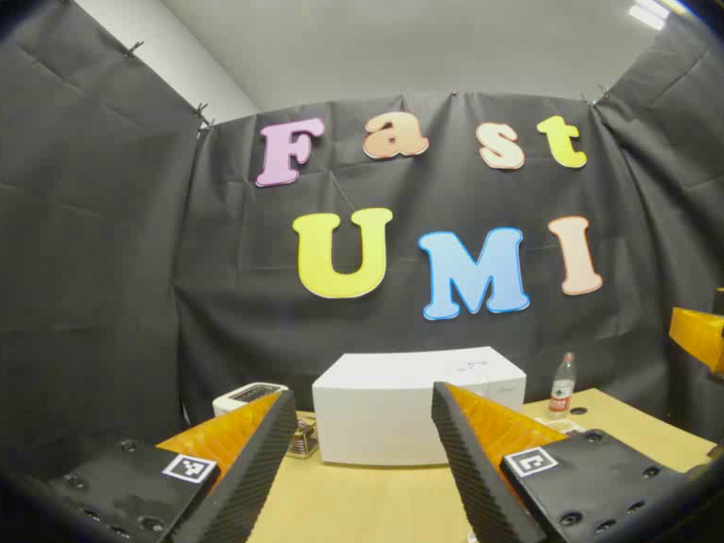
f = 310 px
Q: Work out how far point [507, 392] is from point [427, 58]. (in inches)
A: approximately 111.8 in
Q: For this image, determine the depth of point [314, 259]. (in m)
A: approximately 1.015 m
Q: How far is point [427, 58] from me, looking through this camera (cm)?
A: approximately 197.8 cm
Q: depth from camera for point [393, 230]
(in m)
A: approximately 1.002 m
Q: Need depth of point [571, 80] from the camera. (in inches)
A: approximately 67.0 in
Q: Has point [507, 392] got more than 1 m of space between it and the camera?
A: no
